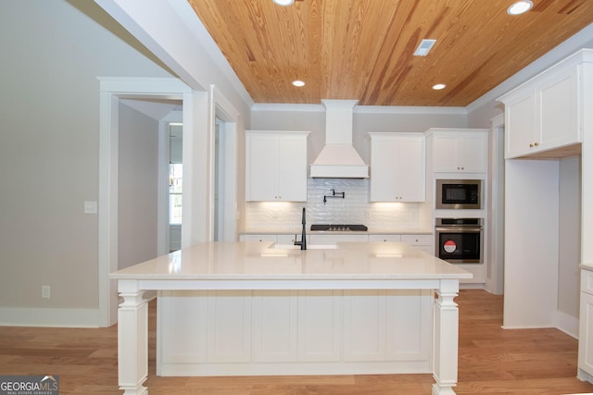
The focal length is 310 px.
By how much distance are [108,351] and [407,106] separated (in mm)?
4742

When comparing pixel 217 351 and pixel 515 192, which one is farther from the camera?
pixel 515 192

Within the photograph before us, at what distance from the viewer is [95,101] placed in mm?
3059

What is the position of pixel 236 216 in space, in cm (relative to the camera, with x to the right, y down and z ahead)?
(-75, 23, 392)

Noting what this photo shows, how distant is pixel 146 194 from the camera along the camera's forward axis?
3844 millimetres

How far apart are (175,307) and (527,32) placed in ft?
11.6

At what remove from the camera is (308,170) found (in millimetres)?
4738

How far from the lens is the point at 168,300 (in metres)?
2.14

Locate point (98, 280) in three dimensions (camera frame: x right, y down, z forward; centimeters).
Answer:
(-195, 82, 305)

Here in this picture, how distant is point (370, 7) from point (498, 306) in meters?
3.51

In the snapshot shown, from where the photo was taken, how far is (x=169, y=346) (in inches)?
85.1

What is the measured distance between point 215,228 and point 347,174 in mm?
1957

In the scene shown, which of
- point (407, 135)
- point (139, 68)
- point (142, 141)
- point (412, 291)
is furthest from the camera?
point (407, 135)

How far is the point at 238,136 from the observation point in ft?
13.1

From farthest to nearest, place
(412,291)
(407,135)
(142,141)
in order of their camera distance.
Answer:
(407,135)
(142,141)
(412,291)

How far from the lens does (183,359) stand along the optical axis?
216 centimetres

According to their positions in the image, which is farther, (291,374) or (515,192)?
(515,192)

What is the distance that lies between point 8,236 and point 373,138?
4.42 metres

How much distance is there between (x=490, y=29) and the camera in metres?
2.54

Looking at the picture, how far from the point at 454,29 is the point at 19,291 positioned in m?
4.67

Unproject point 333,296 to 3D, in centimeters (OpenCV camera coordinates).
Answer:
(26, 70, 220)

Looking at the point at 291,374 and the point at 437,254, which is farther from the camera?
the point at 437,254

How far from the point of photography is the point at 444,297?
175cm
